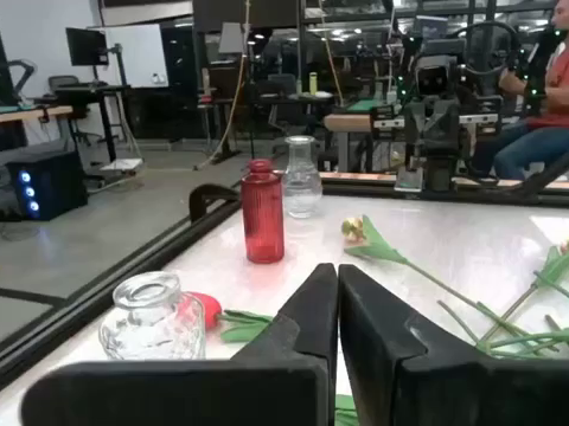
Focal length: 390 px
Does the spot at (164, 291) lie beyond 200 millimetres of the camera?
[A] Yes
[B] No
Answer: A
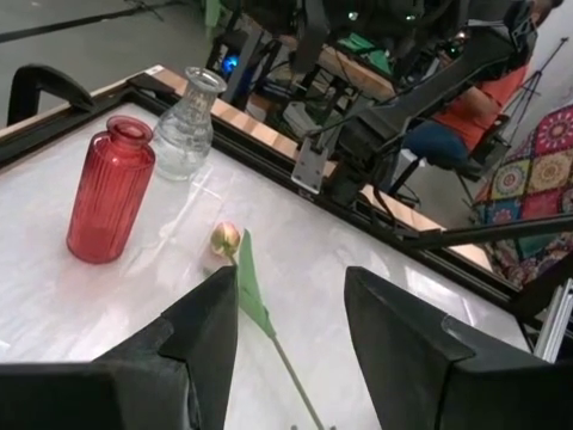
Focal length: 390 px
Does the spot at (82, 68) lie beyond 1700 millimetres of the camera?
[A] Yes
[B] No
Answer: A
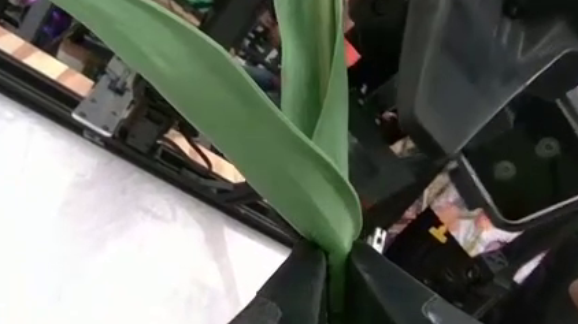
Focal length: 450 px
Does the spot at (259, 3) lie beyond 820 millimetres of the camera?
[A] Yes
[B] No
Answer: B
